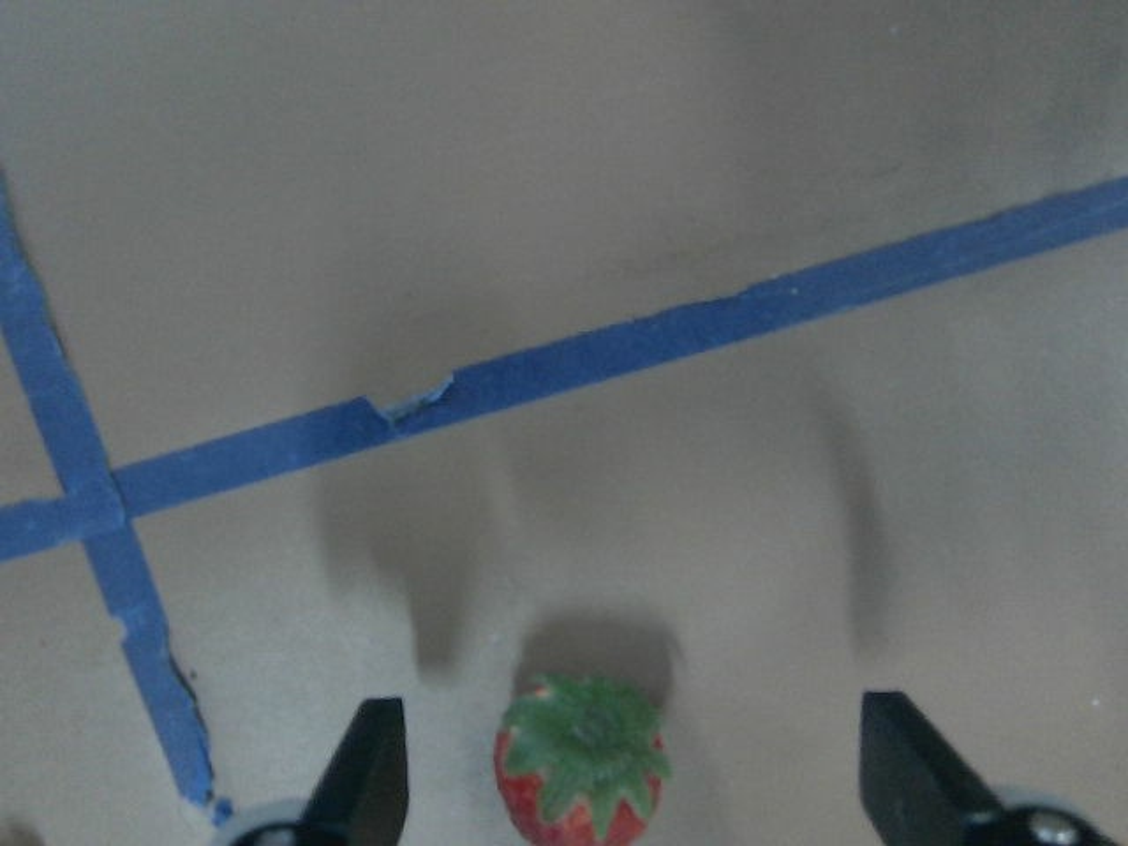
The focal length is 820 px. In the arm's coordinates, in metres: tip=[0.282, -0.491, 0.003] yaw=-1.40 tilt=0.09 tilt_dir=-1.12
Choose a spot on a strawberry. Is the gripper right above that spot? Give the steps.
Strawberry: pixel (582, 765)
Going straight down, the gripper lands at: (628, 721)
Gap right in the picture ≈ -0.010 m
Gap up in the picture ≈ 0.001 m
Picture right, in the arm's axes = (cos(yaw), sin(yaw)) = (cos(-1.40), sin(-1.40)) = (0.170, -0.985)
Picture up, in the arm's axes = (-sin(yaw), cos(yaw)) = (0.985, 0.170)
Move = gap right * picture right + gap up * picture up = -0.010 * (0.170, -0.985) + 0.001 * (0.985, 0.170) = (-0.001, 0.010) m
Target = tip + move = (0.282, -0.491) + (-0.001, 0.010) = (0.281, -0.481) m
Distance to move = sqrt((-0.001)^2 + 0.010^2) = 0.010 m
Lined up (within 0.02 m)? 0.010 < 0.02, so yes
